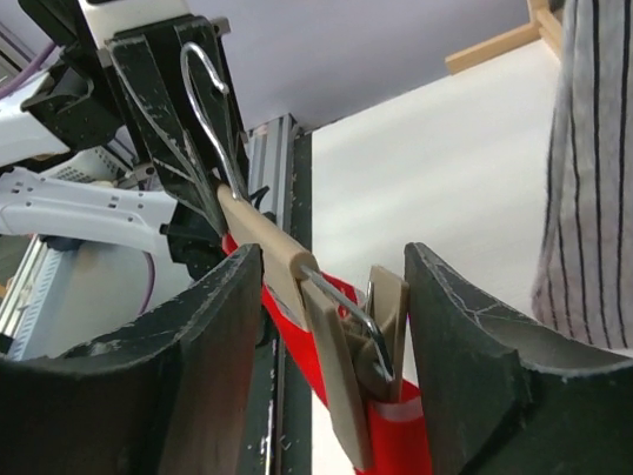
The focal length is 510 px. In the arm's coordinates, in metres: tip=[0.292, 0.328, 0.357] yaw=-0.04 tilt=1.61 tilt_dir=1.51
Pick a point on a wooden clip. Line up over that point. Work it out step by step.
Wooden clip: pixel (360, 346)
Going straight down, the gripper lands: below the image
Offset right in the image ≈ 0.003 m
Offset up in the image ≈ -0.025 m, ignoring height (the point only appears above the landing spot because of the viewpoint)
Image right, in the arm's axes = (cos(yaw), sin(yaw)) = (cos(-0.04), sin(-0.04)) = (0.999, -0.040)
Image up, in the arm's axes = (-sin(yaw), cos(yaw)) = (0.040, 0.999)
Move = offset right · image right + offset up · image up = 0.003 · (0.999, -0.040) + (-0.025) · (0.040, 0.999) = (0.002, -0.025) m
Goal = tip + move = (0.292, 0.328) + (0.002, -0.025) = (0.294, 0.303) m
Length of the move = √(0.002² + (-0.025)²) = 0.025 m
Lined up before the move (within 0.02 m)? 0.025 ≥ 0.02, so no
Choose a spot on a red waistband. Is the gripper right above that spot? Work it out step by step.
Red waistband: pixel (400, 428)
Going straight down, the gripper lands: below the image
Offset right in the image ≈ 0.010 m
Offset up in the image ≈ -0.046 m, ignoring height (the point only appears above the landing spot because of the viewpoint)
Image right, in the arm's axes = (cos(yaw), sin(yaw)) = (cos(-0.04), sin(-0.04)) = (0.999, -0.040)
Image up, in the arm's axes = (-sin(yaw), cos(yaw)) = (0.040, 0.999)
Move = offset right · image right + offset up · image up = 0.010 · (0.999, -0.040) + (-0.046) · (0.040, 0.999) = (0.008, -0.046) m
Goal = tip + move = (0.292, 0.328) + (0.008, -0.046) = (0.300, 0.282) m
Length of the move = √(0.008² + (-0.046)²) = 0.047 m
Lined up (within 0.02 m)? 0.047 ≥ 0.02, so no
